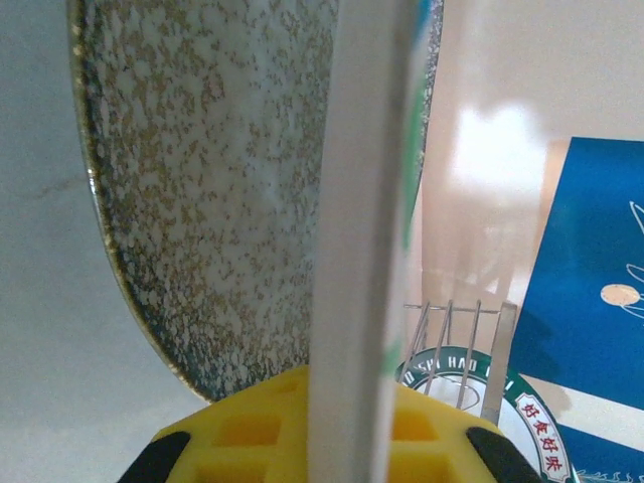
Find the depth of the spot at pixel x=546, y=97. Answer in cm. About 32.0 cm.
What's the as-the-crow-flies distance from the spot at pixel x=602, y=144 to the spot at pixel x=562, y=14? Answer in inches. Around 4.4 in, point to point.
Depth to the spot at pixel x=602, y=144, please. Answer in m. The depth is 0.327 m.
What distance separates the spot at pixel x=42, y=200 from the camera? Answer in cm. Depth: 8.4 cm.
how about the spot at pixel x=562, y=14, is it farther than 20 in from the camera No.
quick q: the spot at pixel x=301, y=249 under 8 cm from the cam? No.
